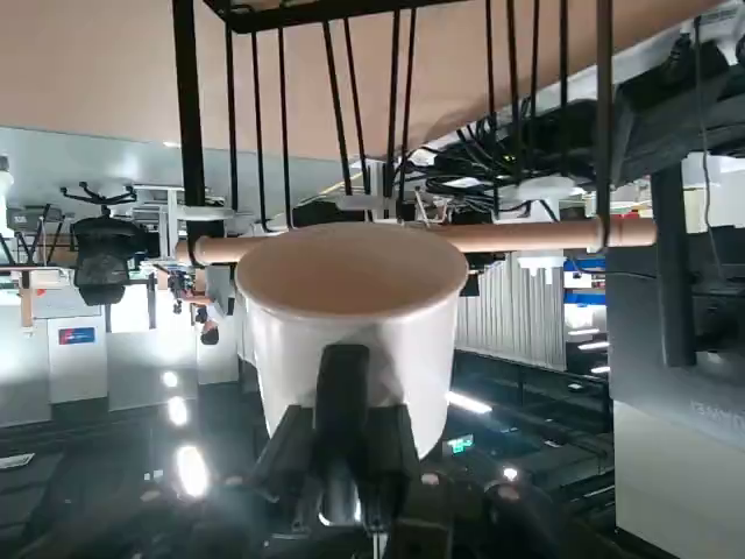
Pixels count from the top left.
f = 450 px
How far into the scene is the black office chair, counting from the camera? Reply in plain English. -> Estimated at 467.0cm.
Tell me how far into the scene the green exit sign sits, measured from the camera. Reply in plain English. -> 430.8cm.
